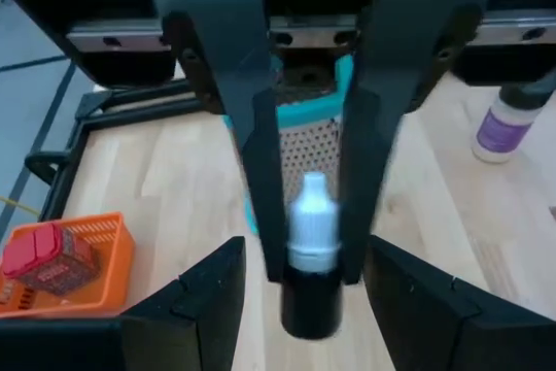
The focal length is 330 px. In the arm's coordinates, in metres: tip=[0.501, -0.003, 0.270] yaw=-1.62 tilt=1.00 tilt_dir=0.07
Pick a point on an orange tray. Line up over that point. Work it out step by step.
Orange tray: at (12, 300)
Spot straight below the gripper: (301, 246)
Error right in the image ~ -0.363 m
Error up in the image ~ 0.075 m, ignoring height (the point only appears below the landing spot because of the viewpoint)
Image right, in the arm's axes = (cos(yaw), sin(yaw)) = (cos(-1.62), sin(-1.62)) = (-0.049, -0.999)
Image up, in the arm's axes = (-sin(yaw), cos(yaw)) = (0.999, -0.049)
Move = error right * image right + error up * image up = -0.363 * (-0.049, -0.999) + 0.075 * (0.999, -0.049) = (0.093, 0.359) m
Goal = tip + move = (0.501, -0.003) + (0.093, 0.359) = (0.594, 0.356) m
Length of the move = sqrt(0.093**2 + 0.359**2) = 0.371 m
Lined up before moving (within 0.02 m)? 0.371 >= 0.02, so no
